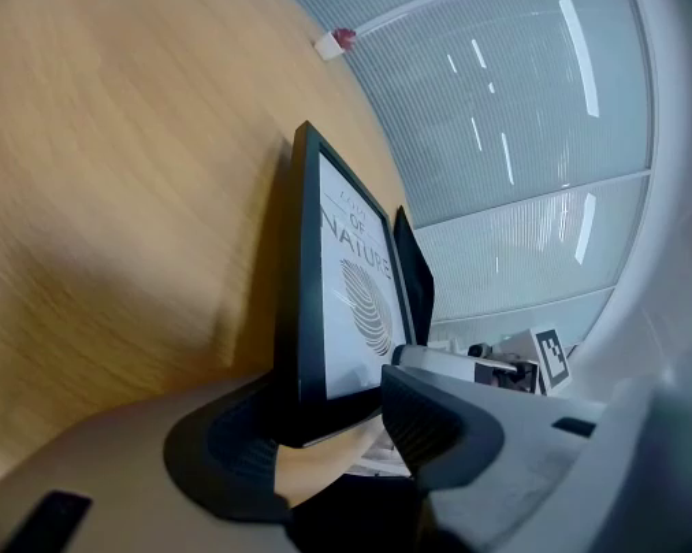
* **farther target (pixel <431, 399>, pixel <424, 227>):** pixel <424, 227>
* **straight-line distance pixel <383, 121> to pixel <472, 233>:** 87.6 cm
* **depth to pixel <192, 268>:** 8.2 cm
